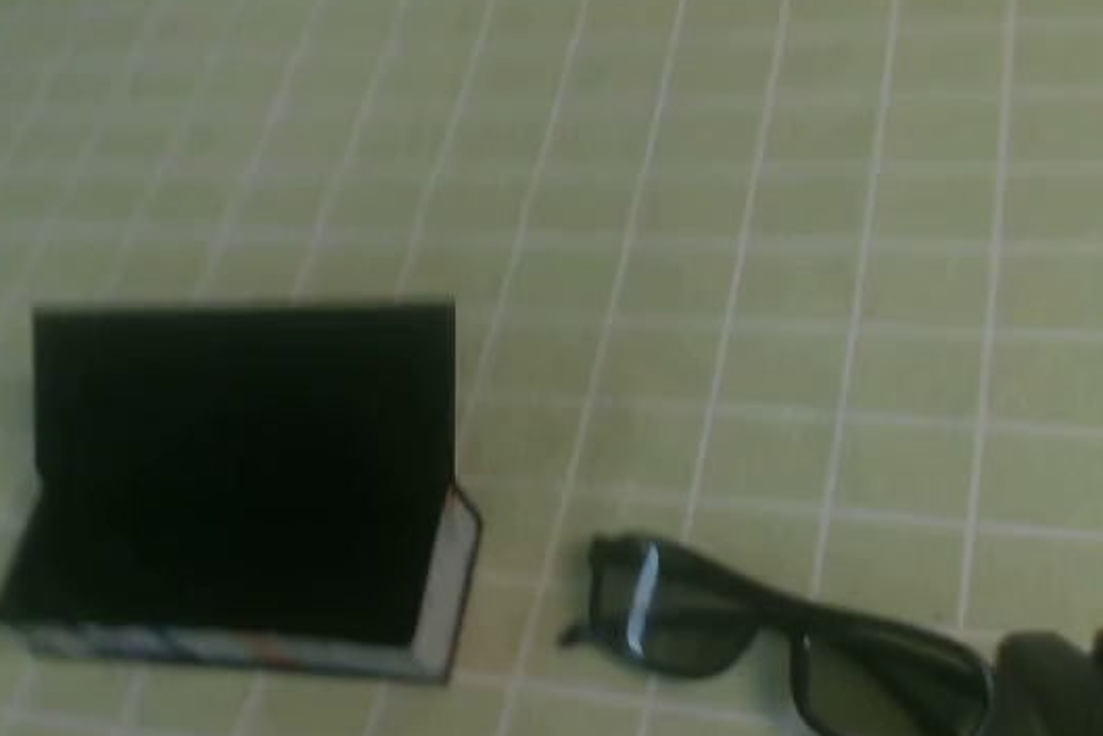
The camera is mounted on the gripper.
- Width of the case please.
[A] 0.104 m [B] 0.043 m [C] 0.161 m [D] 0.067 m
- C
- Depth reading at the case?
[A] 0.455 m [B] 0.669 m [C] 0.984 m
- A
